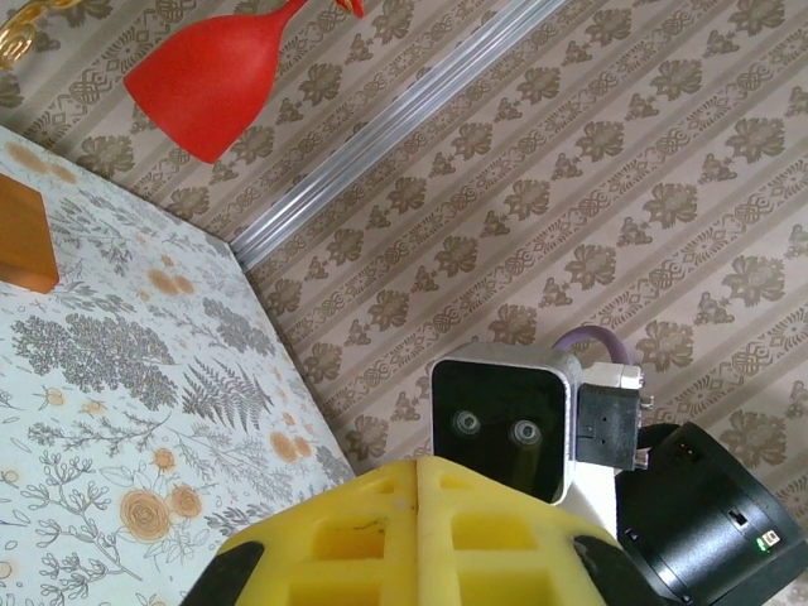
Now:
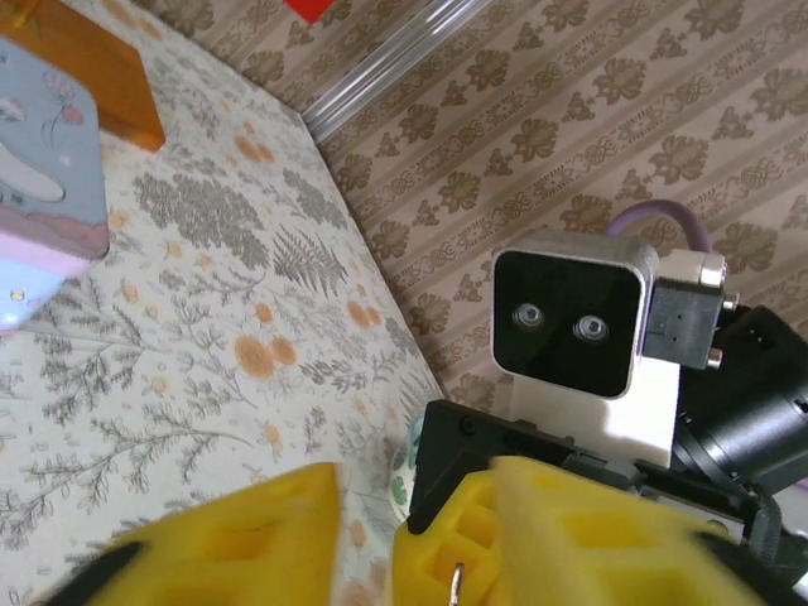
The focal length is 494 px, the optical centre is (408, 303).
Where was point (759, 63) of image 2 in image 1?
[645, 180]
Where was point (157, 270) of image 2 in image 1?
[26, 424]
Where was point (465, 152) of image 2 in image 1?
[391, 270]
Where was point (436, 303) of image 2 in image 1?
[373, 425]
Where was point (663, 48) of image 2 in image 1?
[561, 170]
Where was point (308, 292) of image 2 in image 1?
[223, 428]
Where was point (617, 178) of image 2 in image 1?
[538, 287]
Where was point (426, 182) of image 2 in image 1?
[355, 302]
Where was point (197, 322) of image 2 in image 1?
[72, 480]
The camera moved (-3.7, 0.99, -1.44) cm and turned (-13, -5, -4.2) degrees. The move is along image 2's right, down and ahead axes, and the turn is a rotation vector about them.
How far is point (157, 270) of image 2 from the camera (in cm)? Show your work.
In image 1: (26, 424)
Lens distortion: small
Corrected for the turn = (26, 424) rotated by (13, 5, 4.2) degrees = (95, 282)
Disparity in x = 95 - 157 = -62 px
Pixels from centre = 95 - 408 = -313 px
Depth = (focal length × move right - pixels from centre × move ahead) / disparity = (494 × (-3.7) - (-313) × (-1.44)) / (-62) = (-1827.8 - 450.72) / (-62) = -2278.52 / (-62) = 36.8 cm
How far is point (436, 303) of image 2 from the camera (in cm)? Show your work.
In image 1: (373, 425)
Lens distortion: small
Corrected for the turn = (373, 425) rotated by (13, 5, 4.2) degrees = (412, 309)
Disparity in x = 412 - 436 = -24 px
Pixels from centre = 412 - 408 = 4 px
Depth = (focal length × move right - pixels from centre × move ahead) / disparity = (494 × (-3.7) - 4 × (-1.44)) / (-24) = (-1827.8 - (-5.76)) / (-24) = -1822.04 / (-24) = 75.9 cm
